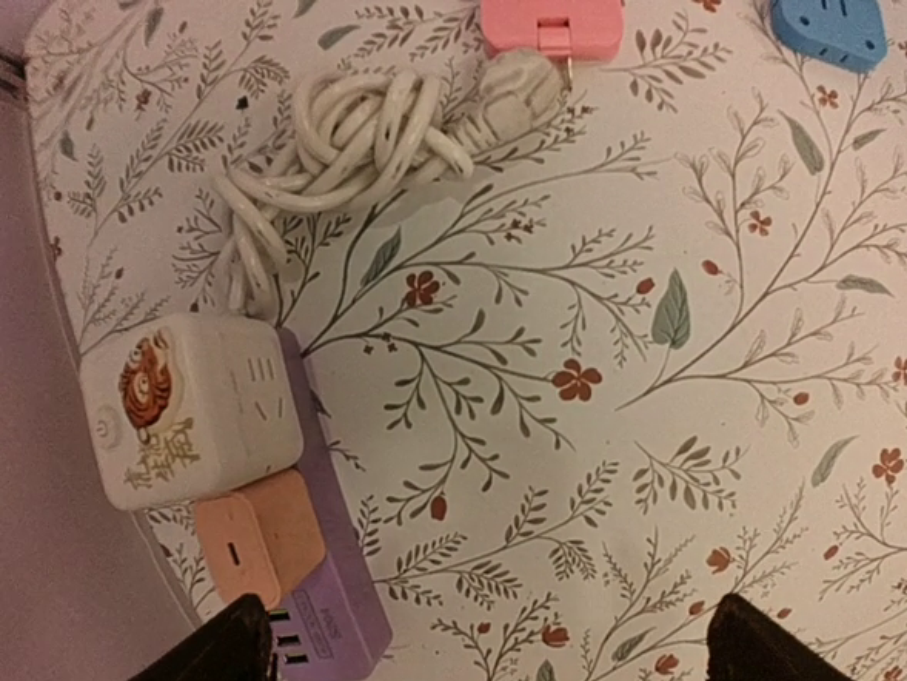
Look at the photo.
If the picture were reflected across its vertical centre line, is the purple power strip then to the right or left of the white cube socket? left
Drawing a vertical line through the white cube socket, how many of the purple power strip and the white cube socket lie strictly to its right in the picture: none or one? one
